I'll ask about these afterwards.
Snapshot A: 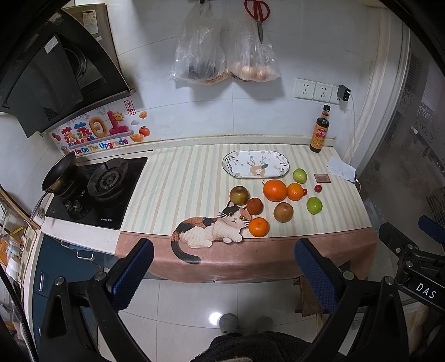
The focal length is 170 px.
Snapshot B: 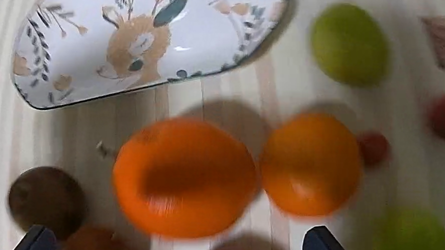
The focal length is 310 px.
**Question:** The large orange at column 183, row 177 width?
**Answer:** It measures about 82 mm.

